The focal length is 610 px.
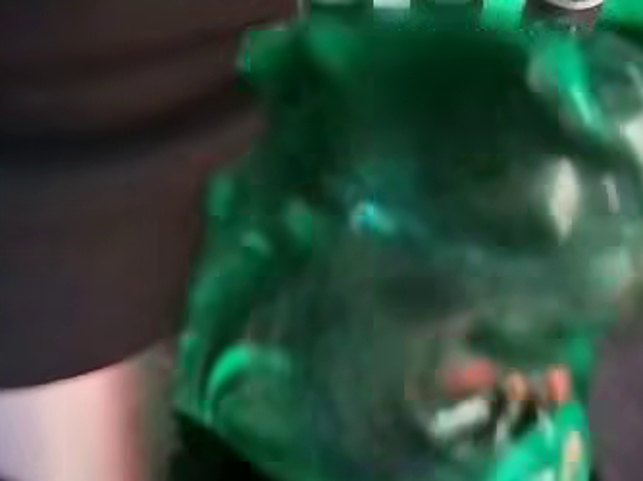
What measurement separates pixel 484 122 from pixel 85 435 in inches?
3.05

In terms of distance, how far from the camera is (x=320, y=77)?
0.109 metres

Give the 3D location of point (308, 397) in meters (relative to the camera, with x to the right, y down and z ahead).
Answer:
(-0.002, 0.029, 0.110)

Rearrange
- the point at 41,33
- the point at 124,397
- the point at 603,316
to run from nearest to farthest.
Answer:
the point at 41,33
the point at 124,397
the point at 603,316

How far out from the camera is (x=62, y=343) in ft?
0.208

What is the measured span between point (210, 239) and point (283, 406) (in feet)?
0.111

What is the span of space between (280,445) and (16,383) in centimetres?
5.8

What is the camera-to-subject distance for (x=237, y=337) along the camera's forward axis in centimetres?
11.4

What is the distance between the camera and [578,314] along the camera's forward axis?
0.102 metres

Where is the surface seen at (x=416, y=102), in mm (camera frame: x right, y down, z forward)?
(17, -24, 106)

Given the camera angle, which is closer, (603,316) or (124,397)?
(124,397)

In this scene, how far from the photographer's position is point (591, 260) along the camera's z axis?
10.1 centimetres

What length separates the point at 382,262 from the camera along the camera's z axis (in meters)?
0.105

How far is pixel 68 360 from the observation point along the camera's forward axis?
2.55 inches

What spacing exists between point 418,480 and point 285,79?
0.250 feet

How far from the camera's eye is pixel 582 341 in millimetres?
105

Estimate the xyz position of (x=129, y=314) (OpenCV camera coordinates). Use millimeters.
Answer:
(-20, 8, 65)

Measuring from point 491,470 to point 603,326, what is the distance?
0.033 metres

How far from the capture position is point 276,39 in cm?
11.0

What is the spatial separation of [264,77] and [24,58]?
6.6cm

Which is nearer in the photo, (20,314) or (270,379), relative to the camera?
(20,314)

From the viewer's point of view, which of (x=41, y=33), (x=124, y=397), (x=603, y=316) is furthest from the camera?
(x=603, y=316)

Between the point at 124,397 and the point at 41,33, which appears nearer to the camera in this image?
the point at 41,33
